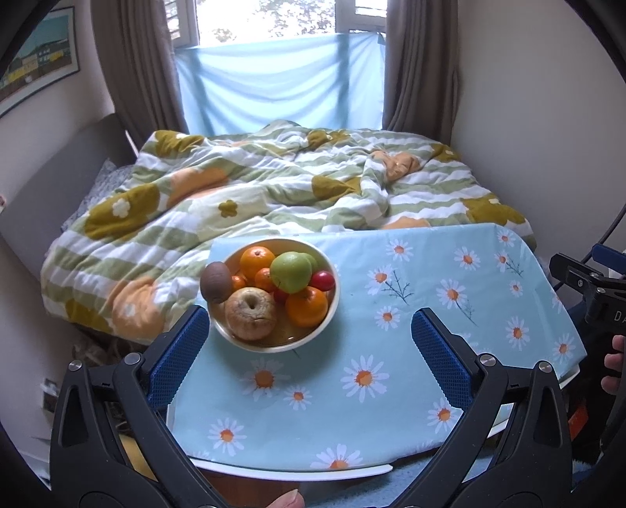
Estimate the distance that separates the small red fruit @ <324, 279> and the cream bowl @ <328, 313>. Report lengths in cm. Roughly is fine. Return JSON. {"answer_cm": 5}
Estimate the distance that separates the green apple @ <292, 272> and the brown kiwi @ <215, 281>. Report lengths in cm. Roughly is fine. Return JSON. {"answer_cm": 11}
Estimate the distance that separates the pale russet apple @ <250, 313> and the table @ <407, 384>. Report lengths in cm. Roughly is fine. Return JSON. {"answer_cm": 23}
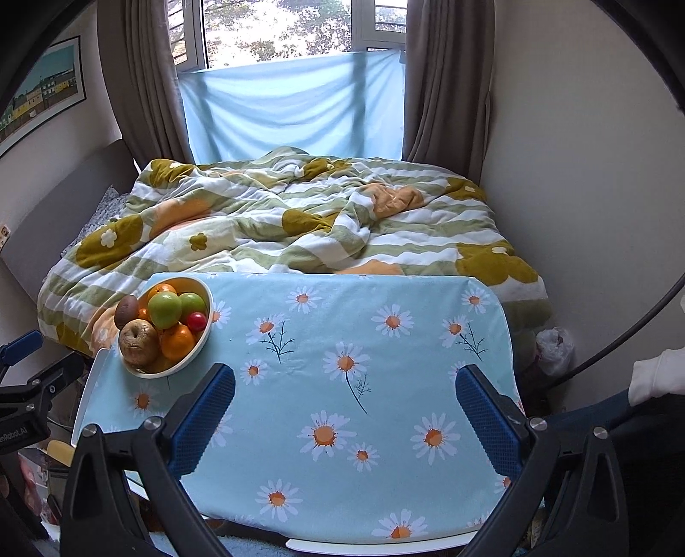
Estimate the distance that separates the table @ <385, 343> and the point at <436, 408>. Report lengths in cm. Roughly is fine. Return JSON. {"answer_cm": 12}
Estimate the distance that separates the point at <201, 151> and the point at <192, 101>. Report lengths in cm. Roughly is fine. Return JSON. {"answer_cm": 35}
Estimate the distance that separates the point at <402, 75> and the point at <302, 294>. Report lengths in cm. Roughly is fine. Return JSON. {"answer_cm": 137}
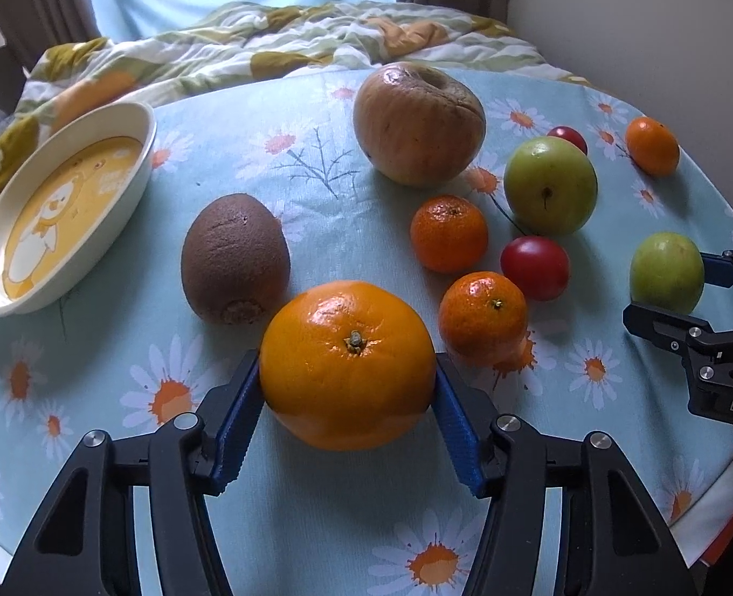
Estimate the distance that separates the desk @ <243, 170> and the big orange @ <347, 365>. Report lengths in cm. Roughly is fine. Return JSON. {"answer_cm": 16}
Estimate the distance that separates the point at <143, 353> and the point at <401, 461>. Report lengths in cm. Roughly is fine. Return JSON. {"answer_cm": 13}
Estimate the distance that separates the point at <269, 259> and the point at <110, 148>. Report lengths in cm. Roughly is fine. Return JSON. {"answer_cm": 21}
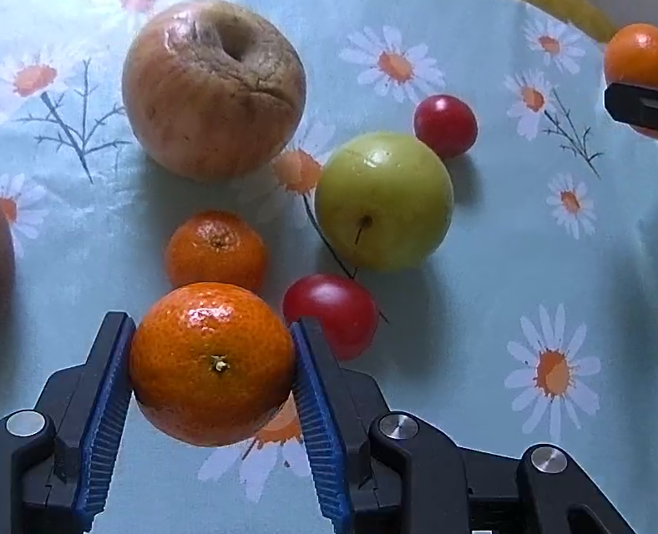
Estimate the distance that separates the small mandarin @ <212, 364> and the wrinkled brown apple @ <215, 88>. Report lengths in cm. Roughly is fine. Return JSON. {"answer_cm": 10}
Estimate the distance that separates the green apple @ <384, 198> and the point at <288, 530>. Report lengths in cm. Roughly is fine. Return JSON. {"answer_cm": 12}
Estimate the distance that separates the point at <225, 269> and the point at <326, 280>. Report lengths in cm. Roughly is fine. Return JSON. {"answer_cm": 4}
